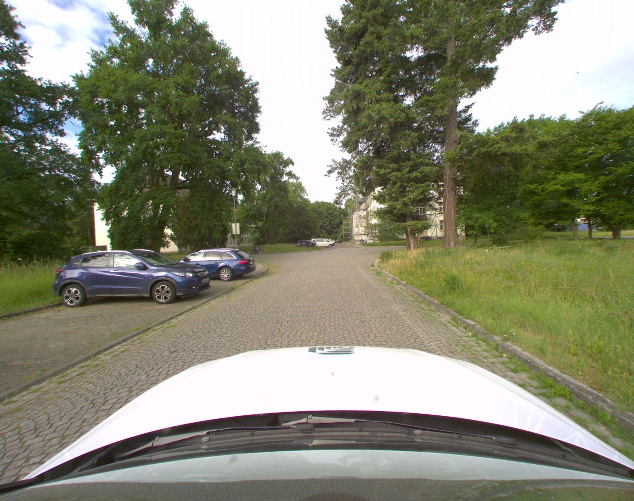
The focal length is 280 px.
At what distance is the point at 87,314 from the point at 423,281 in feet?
29.6

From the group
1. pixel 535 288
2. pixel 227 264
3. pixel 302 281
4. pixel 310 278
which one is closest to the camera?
pixel 535 288

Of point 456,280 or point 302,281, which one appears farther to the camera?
point 302,281

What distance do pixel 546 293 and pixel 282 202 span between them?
66.3 m

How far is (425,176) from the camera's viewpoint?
61.8ft

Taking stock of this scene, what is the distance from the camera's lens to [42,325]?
656 cm

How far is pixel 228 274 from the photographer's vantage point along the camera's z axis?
12.9 m

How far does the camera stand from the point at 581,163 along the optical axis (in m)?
24.7

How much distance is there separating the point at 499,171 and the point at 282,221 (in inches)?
1968

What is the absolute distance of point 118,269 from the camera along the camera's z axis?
8.40 metres

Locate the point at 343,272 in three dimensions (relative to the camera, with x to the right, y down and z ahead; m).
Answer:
(1.29, 1.03, 13.20)

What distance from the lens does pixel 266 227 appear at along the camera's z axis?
6146 centimetres

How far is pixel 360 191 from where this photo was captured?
2094 centimetres

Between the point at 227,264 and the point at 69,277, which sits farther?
the point at 227,264

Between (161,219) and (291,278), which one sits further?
(161,219)

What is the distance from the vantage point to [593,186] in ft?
69.9

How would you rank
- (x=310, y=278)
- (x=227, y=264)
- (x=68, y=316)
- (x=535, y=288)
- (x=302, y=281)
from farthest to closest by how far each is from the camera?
(x=227, y=264) > (x=310, y=278) > (x=302, y=281) > (x=68, y=316) > (x=535, y=288)

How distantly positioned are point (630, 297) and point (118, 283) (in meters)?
11.5

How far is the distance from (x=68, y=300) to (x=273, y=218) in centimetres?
5487

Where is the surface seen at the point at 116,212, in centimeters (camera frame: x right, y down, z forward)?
(-1914, -360, 2759)

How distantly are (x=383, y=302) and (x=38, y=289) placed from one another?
10251mm

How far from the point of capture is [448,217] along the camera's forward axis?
19.0 meters

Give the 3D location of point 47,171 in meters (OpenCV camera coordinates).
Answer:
(-17.49, -5.13, 18.81)
